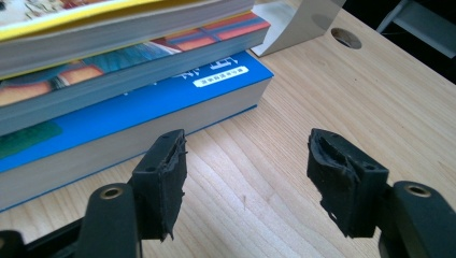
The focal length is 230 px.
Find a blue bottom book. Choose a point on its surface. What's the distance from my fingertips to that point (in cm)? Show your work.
Where the fingertips would meet: pixel (246, 142), depth ≈ 11.2 cm
Blue bottom book: pixel (87, 140), depth ≈ 11.8 cm
Forward = object depth - fingertip depth = 11.8 - 11.2 = 0.6 cm
Right of the fingertips ≈ -8.0 cm
Down from the fingertips ≈ -0.1 cm
Straight-line distance = √(forward² + right² + down²) = √(0.6² + (-8.0)² + (-0.1)²) = 8.0 cm
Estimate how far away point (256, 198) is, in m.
0.161
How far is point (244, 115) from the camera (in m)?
0.201
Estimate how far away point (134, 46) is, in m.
0.141
